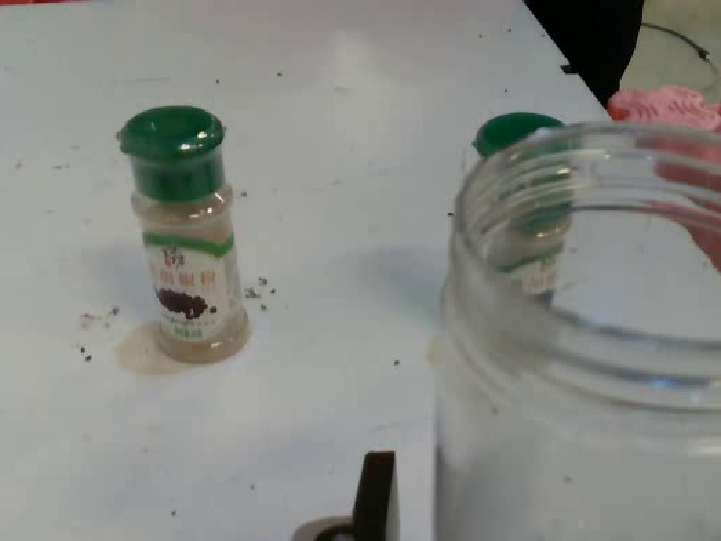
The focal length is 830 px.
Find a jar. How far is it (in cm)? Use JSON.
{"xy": [182, 196], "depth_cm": 31.3}
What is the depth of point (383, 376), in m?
0.357
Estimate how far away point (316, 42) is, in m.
0.637
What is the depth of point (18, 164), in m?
0.492
